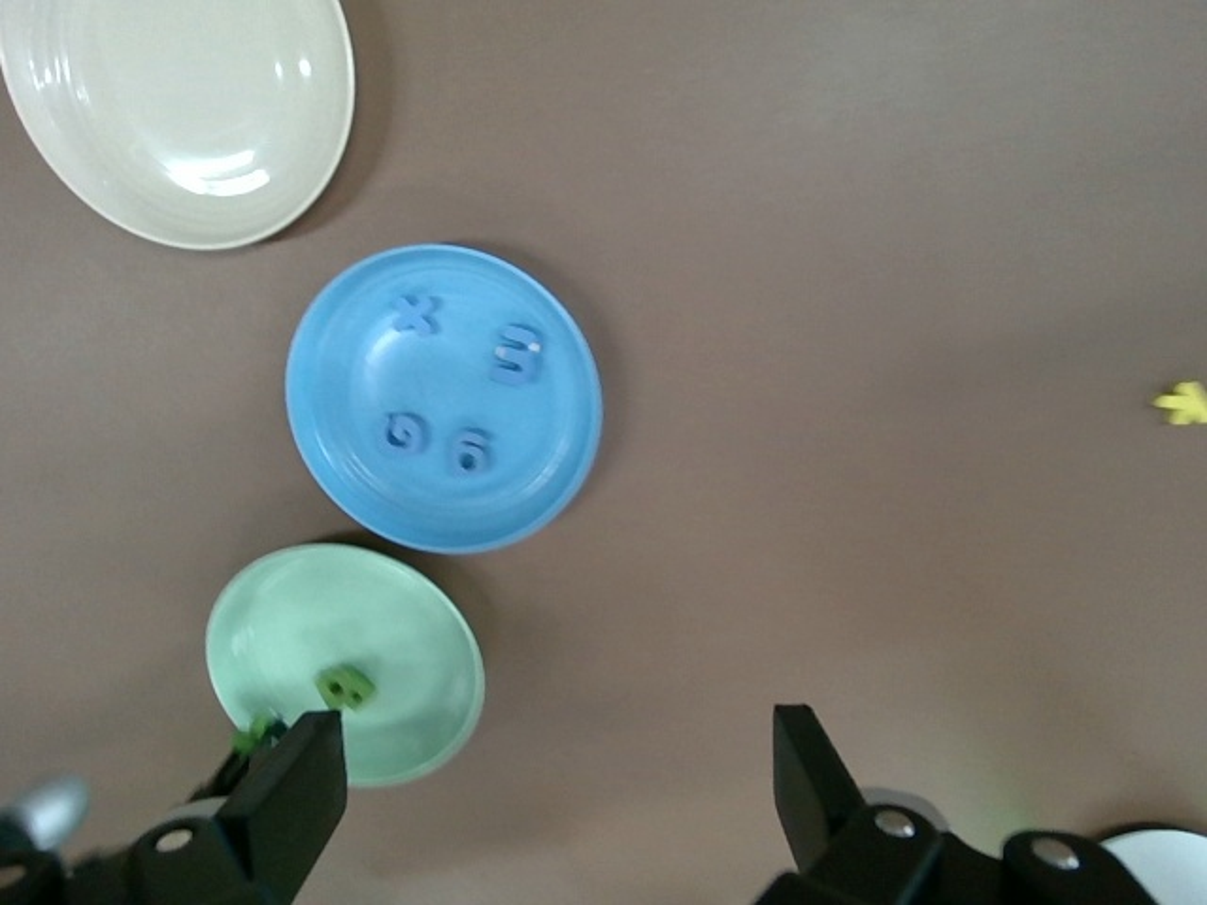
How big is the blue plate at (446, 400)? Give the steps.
True size ≈ 19.8 cm
Edge pixels: (287, 398), (600, 398)
Apparent size = 600 - 287 = 313 px
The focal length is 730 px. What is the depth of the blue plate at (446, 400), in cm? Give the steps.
Distance = focal length · true size / apparent size = 730 · 19.8 / 313 = 46.2 cm
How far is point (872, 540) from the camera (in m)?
0.504
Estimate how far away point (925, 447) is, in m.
0.483
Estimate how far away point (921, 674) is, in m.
0.536
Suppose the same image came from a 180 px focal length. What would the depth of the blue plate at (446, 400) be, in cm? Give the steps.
Distance = focal length · true size / apparent size = 180 · 19.8 / 313 = 11.4 cm
